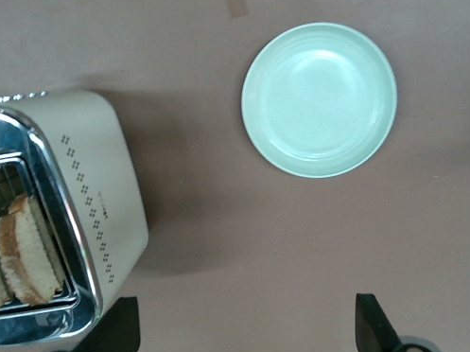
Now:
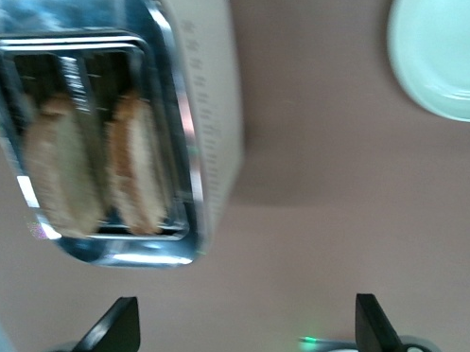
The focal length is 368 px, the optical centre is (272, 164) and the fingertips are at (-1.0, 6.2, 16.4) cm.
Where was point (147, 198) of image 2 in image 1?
[36, 272]
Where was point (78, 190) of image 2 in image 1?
out of view
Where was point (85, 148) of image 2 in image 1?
out of view
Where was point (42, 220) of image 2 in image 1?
out of view
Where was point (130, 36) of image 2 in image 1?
[15, 153]
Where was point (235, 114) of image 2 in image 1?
[129, 197]
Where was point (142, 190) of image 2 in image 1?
[30, 266]
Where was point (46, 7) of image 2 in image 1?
out of view
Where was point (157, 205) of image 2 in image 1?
[48, 278]
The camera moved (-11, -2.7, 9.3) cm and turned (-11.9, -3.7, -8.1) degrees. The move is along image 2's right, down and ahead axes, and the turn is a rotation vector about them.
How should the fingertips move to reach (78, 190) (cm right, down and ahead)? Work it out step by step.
In image 1: out of view, so can't triangulate
Estimated depth: about 26.6 cm
Right of the camera: about -14.2 cm
Down from the camera: about 1.9 cm
From the fingertips = (right, down, depth) - fingertips = (-14.2, 1.9, 26.6) - (-1.0, 6.2, 16.4) = (-13.2, -4.3, 10.2) cm
Would the fingertips close on that exact spot? no
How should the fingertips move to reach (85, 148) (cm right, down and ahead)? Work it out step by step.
In image 1: out of view, so can't triangulate
Estimated depth: about 27.5 cm
Right of the camera: about -14.1 cm
Down from the camera: about -1.3 cm
From the fingertips = (right, down, depth) - fingertips = (-14.1, -1.3, 27.5) - (-1.0, 6.2, 16.4) = (-13.1, -7.5, 11.1) cm
Would the fingertips close on that exact spot? no
